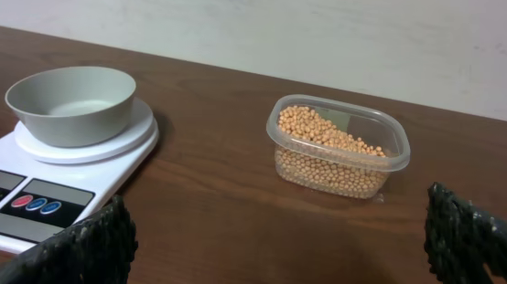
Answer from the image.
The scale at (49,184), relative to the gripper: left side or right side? left
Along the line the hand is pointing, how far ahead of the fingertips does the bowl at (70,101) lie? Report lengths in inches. 10.4 inches
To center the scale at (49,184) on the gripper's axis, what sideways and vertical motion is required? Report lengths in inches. 8.4 inches to the left / 4.1 inches down
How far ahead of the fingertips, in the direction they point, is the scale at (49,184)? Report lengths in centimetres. 15.6 centimetres
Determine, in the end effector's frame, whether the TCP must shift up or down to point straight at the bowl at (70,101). down
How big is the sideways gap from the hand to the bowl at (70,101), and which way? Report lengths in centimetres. 24.9 centimetres to the left
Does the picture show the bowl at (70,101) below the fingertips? no
